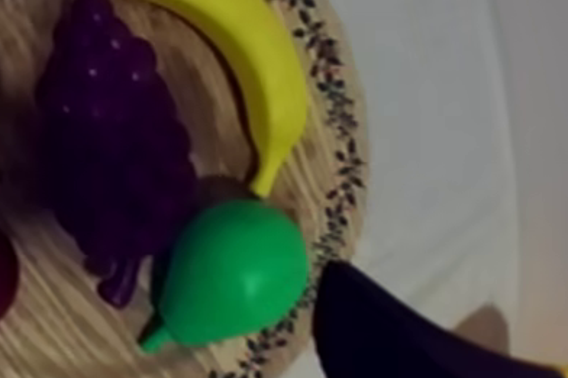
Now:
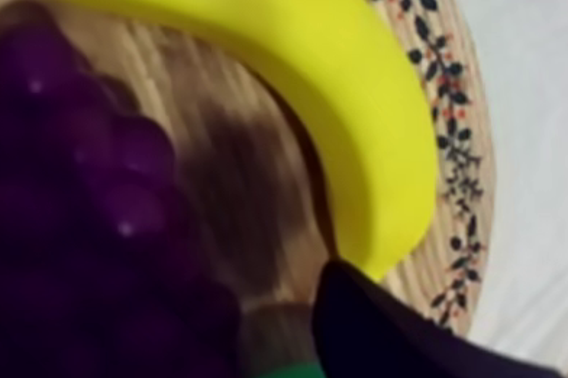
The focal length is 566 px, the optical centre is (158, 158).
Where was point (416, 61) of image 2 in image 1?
[299, 35]
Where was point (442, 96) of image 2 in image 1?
[321, 58]
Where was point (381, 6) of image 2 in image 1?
[276, 3]
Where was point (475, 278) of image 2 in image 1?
[360, 185]
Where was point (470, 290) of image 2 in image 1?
[357, 193]
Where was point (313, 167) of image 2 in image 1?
[236, 92]
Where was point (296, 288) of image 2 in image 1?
[229, 167]
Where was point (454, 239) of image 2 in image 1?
[338, 152]
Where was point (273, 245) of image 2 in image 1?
[213, 136]
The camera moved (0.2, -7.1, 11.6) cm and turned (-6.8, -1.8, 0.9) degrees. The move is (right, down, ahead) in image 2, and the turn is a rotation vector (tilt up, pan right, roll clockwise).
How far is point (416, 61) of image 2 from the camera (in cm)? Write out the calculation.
Match in image 1: (299, 35)
Lens distortion: too large to triangulate
Depth ≈ 16.3 cm
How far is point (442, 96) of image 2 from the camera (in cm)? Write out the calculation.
Match in image 1: (321, 58)
Lens distortion: too large to triangulate
Depth ≈ 17.0 cm
